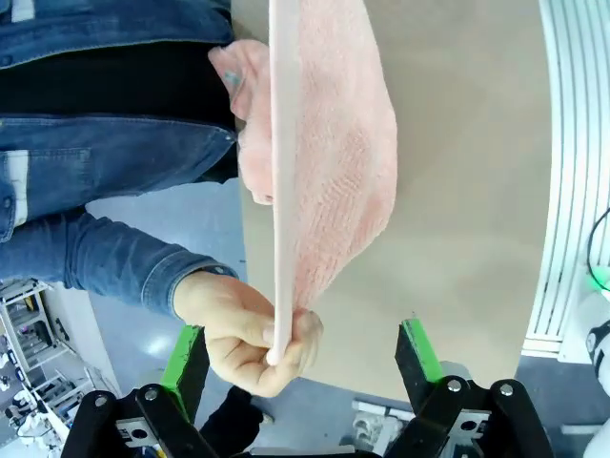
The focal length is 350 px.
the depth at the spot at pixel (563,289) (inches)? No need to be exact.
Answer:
24 inches from the camera.
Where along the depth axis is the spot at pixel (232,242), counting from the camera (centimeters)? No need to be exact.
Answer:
About 193 centimeters.
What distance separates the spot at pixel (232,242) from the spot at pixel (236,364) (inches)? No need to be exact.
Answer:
They're about 67 inches apart.
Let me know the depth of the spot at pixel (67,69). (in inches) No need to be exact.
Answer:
Looks like 14 inches.
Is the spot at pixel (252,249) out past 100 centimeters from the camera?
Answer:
No
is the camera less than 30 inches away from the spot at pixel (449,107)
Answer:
Yes
